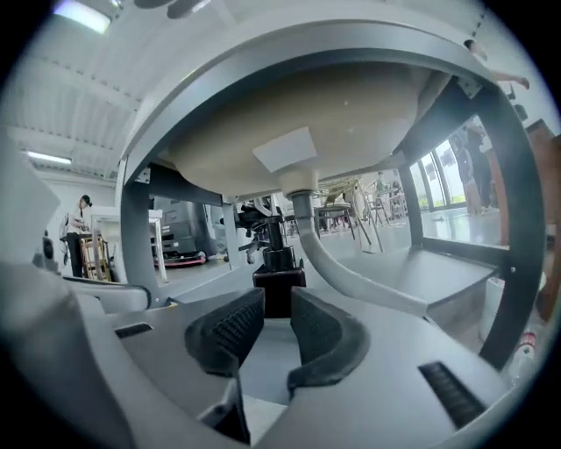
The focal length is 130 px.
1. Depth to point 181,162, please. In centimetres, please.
About 18.6 centimetres.
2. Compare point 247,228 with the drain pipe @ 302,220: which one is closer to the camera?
The drain pipe @ 302,220.
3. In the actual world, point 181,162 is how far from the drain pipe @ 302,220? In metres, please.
The distance is about 0.244 metres.
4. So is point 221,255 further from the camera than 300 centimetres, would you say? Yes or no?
No.
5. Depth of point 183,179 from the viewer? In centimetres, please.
It's roughly 32.6 centimetres from the lens.
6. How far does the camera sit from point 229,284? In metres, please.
Its depth is about 0.328 metres.
